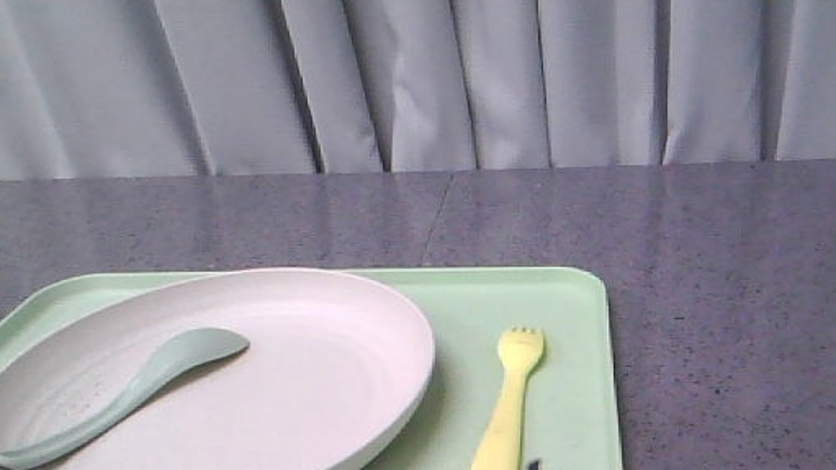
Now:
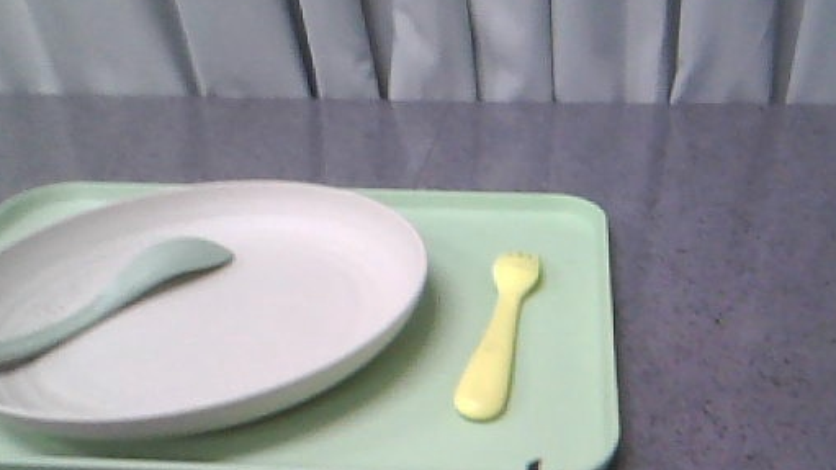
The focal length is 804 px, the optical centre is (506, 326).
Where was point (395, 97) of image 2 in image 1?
[397, 169]
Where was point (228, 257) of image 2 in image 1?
[244, 346]
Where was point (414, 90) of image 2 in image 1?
[416, 162]
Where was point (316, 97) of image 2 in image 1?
[322, 172]
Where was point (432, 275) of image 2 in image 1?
[440, 356]
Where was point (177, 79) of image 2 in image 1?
[187, 159]
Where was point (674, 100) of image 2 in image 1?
[667, 162]
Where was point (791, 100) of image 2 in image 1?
[780, 157]
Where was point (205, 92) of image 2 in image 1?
[214, 171]
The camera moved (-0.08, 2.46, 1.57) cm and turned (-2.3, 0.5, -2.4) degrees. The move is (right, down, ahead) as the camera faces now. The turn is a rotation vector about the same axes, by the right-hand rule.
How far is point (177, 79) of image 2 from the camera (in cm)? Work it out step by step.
Match in image 1: (187, 159)
Lens distortion: small
Corrected for the turn = (187, 159) rotated by (2.3, -0.5, 2.4) degrees = (184, 111)
Disparity in y = 111 − 79 = 32 px
Pixels from centre = 111 − 326 = -215 px
Depth = (focal length × move down − pixels from centre × move ahead) ÷ disparity = (804 × 2.46 − (-215) × 1.57) ÷ 32 = (1977.84 − (-337.55)) ÷ 32 = 2315.39 ÷ 32 = 72.4 cm
